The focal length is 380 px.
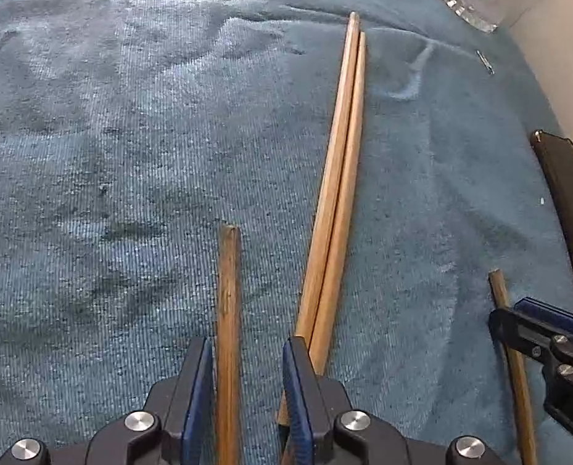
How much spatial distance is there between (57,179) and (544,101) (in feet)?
1.40

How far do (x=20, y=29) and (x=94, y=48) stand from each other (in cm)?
4.9

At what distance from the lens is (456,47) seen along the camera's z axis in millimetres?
271

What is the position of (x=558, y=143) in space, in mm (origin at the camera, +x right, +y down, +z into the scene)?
(250, -83, 273)

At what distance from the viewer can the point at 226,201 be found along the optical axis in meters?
0.15

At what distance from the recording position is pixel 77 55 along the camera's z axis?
14.5 cm

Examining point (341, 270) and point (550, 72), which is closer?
point (341, 270)

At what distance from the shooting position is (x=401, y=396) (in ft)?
0.48

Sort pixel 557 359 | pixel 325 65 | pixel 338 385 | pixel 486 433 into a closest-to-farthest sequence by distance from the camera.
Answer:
pixel 338 385 → pixel 557 359 → pixel 486 433 → pixel 325 65

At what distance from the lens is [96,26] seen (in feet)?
0.51

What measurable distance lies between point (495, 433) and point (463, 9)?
0.37 m

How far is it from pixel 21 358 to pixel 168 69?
0.14m

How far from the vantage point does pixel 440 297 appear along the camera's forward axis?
0.559 feet

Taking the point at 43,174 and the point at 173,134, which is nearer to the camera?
the point at 43,174

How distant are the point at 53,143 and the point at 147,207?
0.162 ft

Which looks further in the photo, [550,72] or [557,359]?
[550,72]

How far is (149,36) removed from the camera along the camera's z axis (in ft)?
0.53

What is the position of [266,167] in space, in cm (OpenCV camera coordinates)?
(-0.8, -2.8, 15.9)

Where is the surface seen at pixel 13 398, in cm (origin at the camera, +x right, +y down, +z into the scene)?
(-9.0, 5.5, 9.3)

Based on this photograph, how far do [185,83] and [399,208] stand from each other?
0.12m

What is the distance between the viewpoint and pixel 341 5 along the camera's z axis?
22.9 cm

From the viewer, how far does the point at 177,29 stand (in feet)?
0.56

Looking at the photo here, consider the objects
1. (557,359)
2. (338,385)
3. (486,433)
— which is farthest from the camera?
(486,433)
